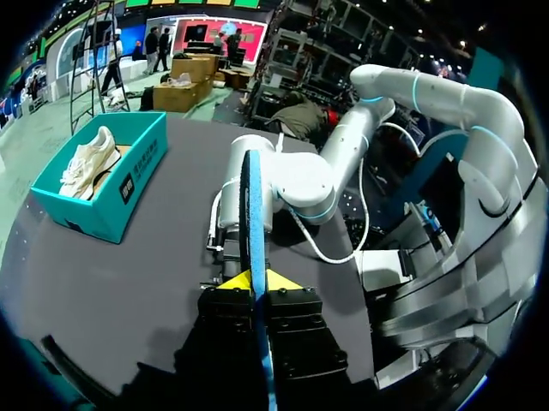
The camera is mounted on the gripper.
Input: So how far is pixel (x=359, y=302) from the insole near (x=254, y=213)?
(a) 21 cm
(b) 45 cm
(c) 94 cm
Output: b
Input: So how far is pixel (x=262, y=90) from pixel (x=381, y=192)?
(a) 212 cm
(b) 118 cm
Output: a
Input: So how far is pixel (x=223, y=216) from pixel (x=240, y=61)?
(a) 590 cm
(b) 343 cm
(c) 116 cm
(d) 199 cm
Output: a
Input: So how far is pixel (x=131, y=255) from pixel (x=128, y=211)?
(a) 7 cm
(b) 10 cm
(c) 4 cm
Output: b
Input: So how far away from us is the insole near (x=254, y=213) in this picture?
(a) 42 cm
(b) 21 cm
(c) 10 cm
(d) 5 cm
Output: c
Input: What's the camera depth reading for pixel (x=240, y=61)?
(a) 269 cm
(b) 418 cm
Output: b
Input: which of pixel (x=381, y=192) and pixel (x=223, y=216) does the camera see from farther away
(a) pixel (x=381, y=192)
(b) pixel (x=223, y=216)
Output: a
